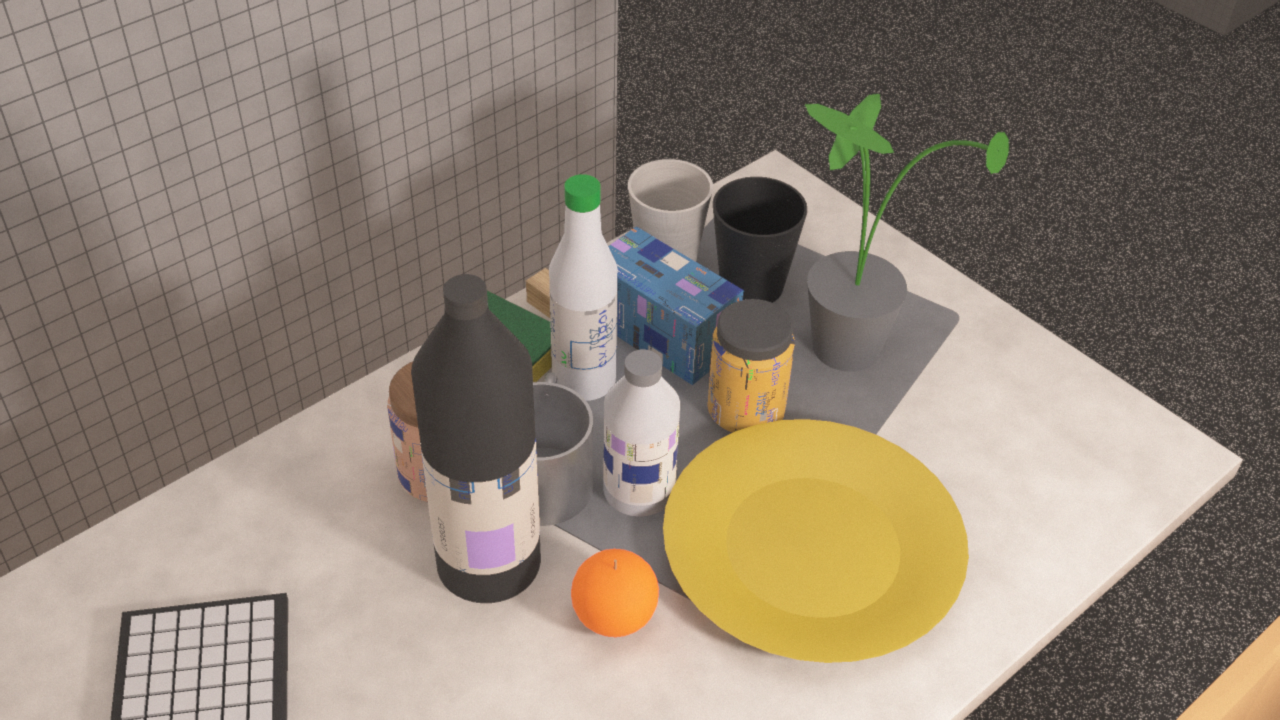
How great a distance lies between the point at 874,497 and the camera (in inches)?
49.75

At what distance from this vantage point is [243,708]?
1.093 metres

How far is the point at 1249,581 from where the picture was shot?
221.7cm

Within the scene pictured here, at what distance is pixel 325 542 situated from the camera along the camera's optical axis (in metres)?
1.226

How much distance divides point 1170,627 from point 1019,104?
133.1 cm

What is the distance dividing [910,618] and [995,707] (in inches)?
38.49

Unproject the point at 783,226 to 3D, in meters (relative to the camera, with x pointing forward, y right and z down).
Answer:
(1.436, 0.143, -0.133)

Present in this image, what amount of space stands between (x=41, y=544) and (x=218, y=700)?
0.612 m

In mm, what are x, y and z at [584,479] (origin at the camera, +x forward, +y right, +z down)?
(1228, -47, 102)

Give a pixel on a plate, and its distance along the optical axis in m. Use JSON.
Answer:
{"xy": [816, 541], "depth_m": 1.230}

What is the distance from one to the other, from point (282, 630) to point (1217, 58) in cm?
276.1

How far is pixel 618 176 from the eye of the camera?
288.6 centimetres

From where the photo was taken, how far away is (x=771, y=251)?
1374 mm

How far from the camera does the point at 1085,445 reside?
132.2 cm

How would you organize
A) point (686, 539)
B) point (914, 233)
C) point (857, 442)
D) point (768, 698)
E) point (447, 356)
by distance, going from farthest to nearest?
point (914, 233) → point (857, 442) → point (686, 539) → point (768, 698) → point (447, 356)

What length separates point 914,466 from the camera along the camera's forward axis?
1270 mm

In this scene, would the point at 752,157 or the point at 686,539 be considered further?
the point at 752,157

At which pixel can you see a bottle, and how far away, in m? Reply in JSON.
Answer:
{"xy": [478, 448], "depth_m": 1.048}

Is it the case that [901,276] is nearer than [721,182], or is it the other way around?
[901,276]
